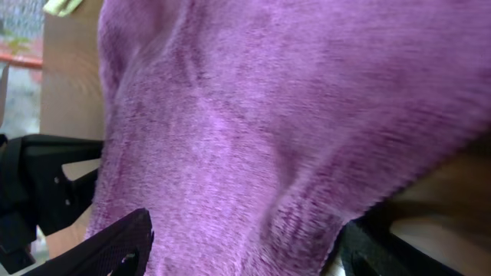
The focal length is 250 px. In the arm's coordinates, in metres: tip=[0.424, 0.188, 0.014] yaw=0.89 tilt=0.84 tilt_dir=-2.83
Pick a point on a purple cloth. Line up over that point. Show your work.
Purple cloth: at (288, 103)
Spot straight below the gripper: (279, 213)
Offset right in the image ≈ 0.005 m
Offset up in the image ≈ 0.050 m
Image right, in the arm's axes = (cos(yaw), sin(yaw)) = (cos(0.89), sin(0.89)) = (0.629, 0.777)
Image up, in the arm's axes = (-sin(yaw), cos(yaw)) = (-0.777, 0.629)
Move = offset right * image right + offset up * image up = 0.005 * (0.629, 0.777) + 0.050 * (-0.777, 0.629) = (-0.036, 0.035) m
Goal = tip + move = (0.424, 0.188) + (-0.036, 0.035) = (0.388, 0.223) m
Distance to move = sqrt((-0.036)^2 + 0.035^2) = 0.050 m
Already lined up (within 0.02 m)? 0.050 >= 0.02, so no
